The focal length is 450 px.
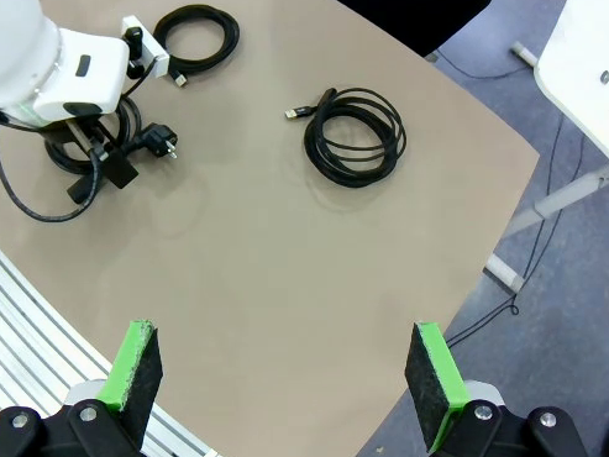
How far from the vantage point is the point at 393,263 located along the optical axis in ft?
1.80

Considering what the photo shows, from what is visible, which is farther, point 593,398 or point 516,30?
point 516,30

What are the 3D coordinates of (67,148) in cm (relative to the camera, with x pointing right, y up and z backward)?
(-31.1, 10.5, -53.1)

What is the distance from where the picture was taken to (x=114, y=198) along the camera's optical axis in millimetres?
523

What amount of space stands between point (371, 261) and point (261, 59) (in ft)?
1.03

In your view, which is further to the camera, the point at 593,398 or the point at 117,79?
the point at 593,398

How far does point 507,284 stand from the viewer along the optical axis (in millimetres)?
1476

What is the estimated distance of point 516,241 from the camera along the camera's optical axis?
1.55 m

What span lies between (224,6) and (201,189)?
0.30 meters

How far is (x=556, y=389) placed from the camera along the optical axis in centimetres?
143.7

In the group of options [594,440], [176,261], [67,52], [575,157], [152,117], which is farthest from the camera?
[575,157]

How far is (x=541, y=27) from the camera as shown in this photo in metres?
1.86

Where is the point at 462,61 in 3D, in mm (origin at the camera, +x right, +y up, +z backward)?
(675, 695, -1730)

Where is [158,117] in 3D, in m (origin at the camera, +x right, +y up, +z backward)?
(-0.190, 0.145, -0.557)

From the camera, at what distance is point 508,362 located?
1439 millimetres

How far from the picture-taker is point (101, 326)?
48.2cm

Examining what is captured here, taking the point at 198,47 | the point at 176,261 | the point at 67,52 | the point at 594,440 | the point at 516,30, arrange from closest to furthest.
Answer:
the point at 67,52
the point at 176,261
the point at 198,47
the point at 594,440
the point at 516,30

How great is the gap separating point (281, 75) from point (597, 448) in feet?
6.04

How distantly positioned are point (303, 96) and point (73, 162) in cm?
31.5

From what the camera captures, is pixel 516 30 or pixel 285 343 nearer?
pixel 285 343

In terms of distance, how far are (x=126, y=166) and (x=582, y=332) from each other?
172.7cm

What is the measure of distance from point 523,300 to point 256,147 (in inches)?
52.14

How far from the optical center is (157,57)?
1.291ft
